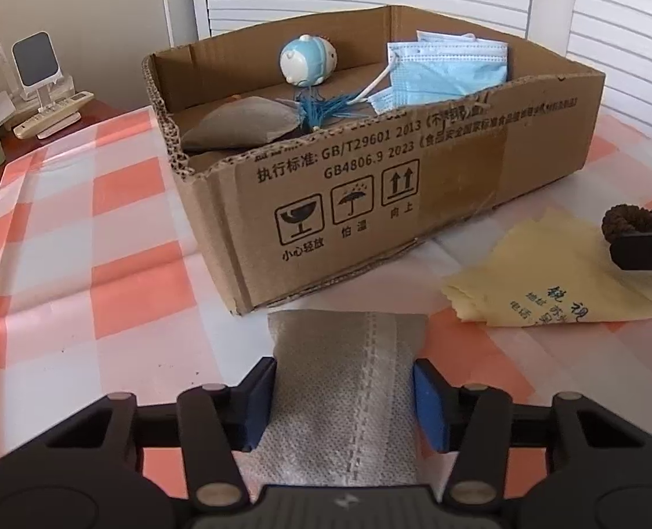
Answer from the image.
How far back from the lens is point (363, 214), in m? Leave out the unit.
0.188

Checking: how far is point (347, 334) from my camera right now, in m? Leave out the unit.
0.155

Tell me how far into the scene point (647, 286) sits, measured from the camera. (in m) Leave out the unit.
0.185

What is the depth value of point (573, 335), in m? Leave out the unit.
0.173

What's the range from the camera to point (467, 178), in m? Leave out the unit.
0.206

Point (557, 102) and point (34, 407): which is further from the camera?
point (557, 102)

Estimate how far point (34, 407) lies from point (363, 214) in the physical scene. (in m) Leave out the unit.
0.177

